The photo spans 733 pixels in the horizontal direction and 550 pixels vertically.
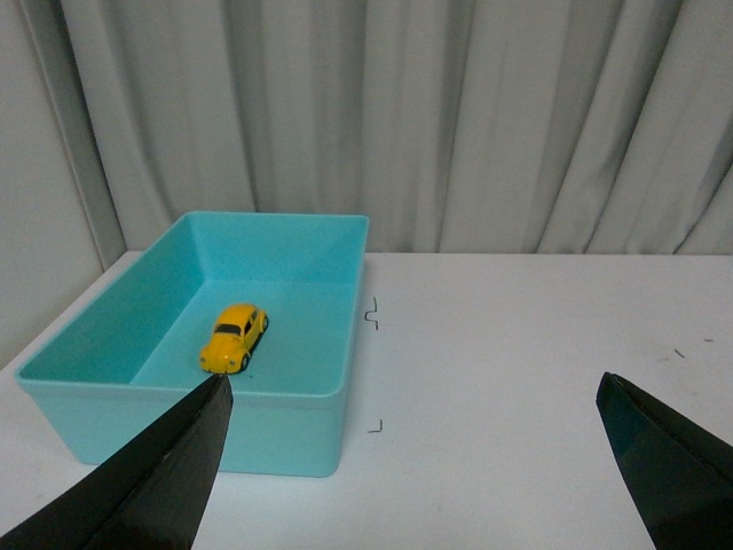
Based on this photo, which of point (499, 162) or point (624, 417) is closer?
point (624, 417)

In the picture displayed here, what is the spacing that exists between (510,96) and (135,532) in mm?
583

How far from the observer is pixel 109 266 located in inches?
25.63

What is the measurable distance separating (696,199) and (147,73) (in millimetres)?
729

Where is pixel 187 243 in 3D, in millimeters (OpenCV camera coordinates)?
(-222, -47, 567)

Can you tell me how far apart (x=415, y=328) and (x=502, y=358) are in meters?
0.106

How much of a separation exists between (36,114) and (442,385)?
546mm

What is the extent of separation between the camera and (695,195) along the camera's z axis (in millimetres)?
606

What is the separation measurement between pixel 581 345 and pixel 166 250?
490mm

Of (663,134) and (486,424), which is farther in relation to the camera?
(663,134)

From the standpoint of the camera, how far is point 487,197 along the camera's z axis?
2.019 feet

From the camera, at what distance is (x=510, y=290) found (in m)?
0.636

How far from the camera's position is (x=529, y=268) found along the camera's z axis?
2.255ft

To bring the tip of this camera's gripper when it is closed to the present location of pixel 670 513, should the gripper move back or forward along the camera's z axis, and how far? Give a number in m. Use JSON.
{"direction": "back", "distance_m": 0.021}

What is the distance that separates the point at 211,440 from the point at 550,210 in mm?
632

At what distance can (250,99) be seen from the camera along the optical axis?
1.837 ft

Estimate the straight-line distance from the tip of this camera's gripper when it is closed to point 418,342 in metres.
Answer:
0.431

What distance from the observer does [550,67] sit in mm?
527

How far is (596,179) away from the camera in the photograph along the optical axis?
607 mm

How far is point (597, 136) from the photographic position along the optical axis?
571mm

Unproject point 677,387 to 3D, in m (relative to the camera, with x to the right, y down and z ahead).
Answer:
(0.320, 0.109, 0.466)

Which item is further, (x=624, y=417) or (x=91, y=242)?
(x=91, y=242)

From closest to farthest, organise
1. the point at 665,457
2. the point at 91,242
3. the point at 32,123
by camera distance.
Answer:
the point at 665,457, the point at 32,123, the point at 91,242

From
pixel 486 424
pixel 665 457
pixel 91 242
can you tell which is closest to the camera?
pixel 665 457

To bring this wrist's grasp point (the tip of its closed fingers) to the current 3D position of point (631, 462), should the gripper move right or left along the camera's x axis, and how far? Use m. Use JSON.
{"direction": "right", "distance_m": 0.044}

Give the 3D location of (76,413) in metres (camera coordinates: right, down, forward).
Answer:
(-0.209, 0.095, 0.327)

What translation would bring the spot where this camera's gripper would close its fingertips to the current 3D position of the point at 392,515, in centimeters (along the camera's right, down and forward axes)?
(1.1, 15.6, 24.5)
